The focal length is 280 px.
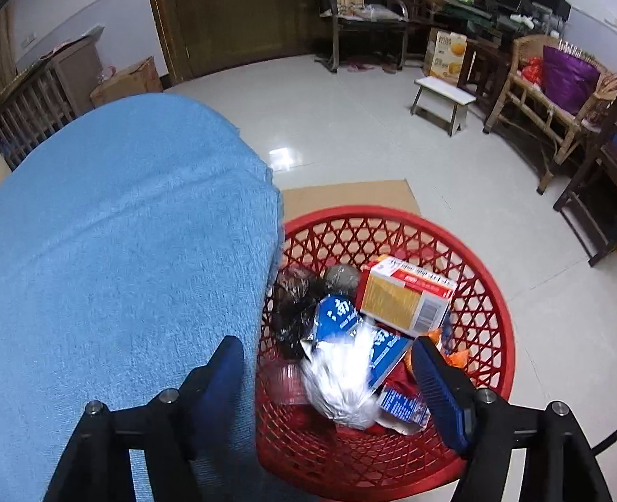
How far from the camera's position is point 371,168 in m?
1.13

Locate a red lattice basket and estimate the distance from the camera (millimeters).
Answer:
[484, 319], 216 millimeters

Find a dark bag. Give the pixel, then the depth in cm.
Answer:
[293, 305], 25.7 cm

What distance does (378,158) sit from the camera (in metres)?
1.16

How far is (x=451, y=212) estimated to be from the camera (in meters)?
0.97

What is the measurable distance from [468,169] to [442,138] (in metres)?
0.25

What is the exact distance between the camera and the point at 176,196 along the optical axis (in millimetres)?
208

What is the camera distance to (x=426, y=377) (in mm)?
93

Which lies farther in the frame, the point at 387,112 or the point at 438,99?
the point at 387,112

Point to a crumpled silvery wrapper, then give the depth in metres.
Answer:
(339, 378), 0.202 metres

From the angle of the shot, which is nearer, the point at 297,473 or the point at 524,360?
the point at 297,473

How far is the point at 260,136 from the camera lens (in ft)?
4.29

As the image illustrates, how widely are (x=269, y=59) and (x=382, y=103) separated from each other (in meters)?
1.29

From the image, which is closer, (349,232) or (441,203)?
(349,232)

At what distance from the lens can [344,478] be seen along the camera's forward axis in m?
0.14

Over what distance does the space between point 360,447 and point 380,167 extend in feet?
3.59

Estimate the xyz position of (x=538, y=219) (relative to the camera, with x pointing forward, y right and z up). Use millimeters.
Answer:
(931, 1032, 160)

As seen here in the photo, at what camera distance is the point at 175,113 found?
303mm

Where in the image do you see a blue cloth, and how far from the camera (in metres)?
(113,251), 0.183 metres

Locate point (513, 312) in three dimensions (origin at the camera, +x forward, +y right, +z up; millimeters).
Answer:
(720, 678, -196)

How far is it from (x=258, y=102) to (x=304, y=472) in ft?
5.86
